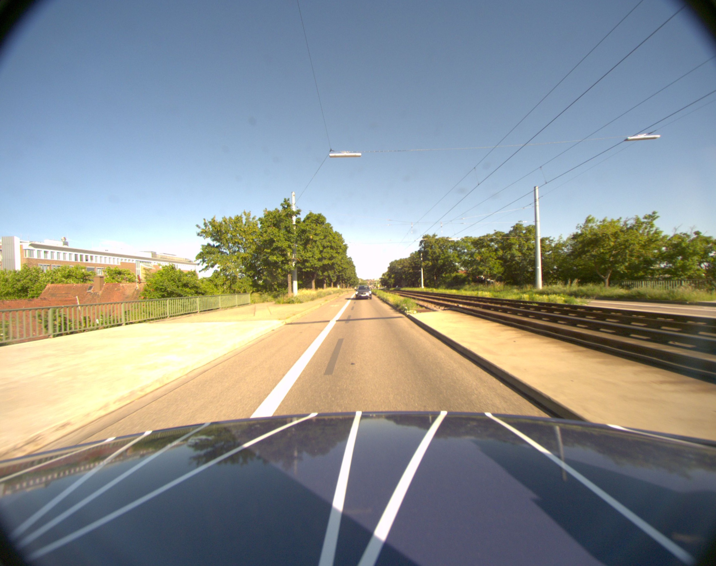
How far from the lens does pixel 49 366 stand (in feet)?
17.6

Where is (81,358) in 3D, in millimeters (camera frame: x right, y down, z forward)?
(-6669, 1730, 6029)

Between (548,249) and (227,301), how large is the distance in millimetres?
39512

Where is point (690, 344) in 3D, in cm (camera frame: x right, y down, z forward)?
(720, 127, 547)

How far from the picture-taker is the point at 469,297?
21.2 m

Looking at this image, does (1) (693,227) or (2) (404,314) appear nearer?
(2) (404,314)

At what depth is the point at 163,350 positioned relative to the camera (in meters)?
6.52

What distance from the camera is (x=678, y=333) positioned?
598cm

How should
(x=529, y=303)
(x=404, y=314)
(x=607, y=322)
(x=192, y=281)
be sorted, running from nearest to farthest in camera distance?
1. (x=607, y=322)
2. (x=404, y=314)
3. (x=529, y=303)
4. (x=192, y=281)

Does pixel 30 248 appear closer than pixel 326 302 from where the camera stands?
No

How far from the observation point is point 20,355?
6.29 metres

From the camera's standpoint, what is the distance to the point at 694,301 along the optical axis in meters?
13.1

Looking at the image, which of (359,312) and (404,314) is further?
(359,312)

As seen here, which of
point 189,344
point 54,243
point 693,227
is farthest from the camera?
point 54,243

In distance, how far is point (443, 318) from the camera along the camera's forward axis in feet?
34.6

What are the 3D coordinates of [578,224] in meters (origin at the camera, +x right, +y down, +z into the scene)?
(26.15, -7.32, 29.95)

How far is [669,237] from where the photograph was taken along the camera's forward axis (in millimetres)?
21066

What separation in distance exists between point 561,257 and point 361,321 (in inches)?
1227

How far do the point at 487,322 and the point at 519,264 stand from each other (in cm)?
3579

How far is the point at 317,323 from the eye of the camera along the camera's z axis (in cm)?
1168

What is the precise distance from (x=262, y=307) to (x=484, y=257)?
3088cm

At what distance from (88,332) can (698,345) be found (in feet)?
55.3

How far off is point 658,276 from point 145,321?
3594 cm
